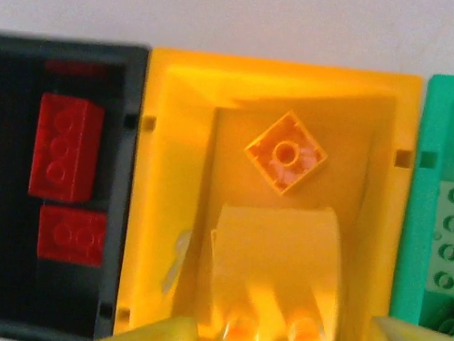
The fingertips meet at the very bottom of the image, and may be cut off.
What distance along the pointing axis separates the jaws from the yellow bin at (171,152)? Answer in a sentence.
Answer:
Moving straight along its axis, the tool tip reaches the level of the yellow bin at (171,152) after 0.096m.
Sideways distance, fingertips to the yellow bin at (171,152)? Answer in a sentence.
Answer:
The sideways correction needed to align the end effector with the yellow bin at (171,152) is 0.054m left.
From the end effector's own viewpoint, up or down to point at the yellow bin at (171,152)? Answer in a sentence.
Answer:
The gripper, to aim squarely at the yellow bin at (171,152), must move in the image up.
